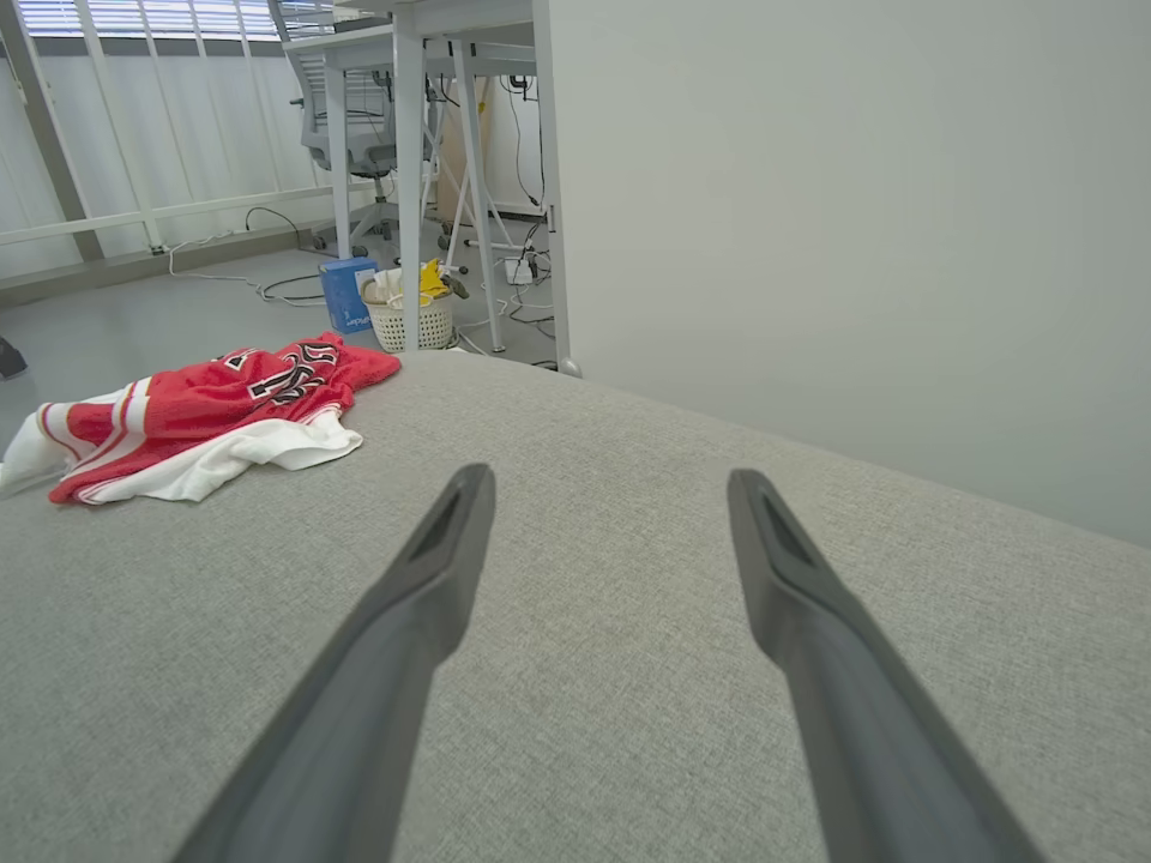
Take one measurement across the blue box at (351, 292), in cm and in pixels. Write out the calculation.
True span ≈ 20.7 cm
Endpoints: (347, 259), (357, 331)
Apparent span = √((357 - 347)² + (331 - 259)²) = 73 px
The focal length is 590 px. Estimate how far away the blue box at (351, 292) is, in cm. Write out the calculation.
Distance = focal length · true span / apparent span = 590 · 20.7 / 73 = 167.3 cm
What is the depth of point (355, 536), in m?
0.316
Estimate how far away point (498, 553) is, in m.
0.295
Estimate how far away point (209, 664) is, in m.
0.250
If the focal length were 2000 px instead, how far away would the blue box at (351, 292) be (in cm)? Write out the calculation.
Distance = focal length · true span / apparent span = 2000 · 20.7 / 73 = 567.1 cm
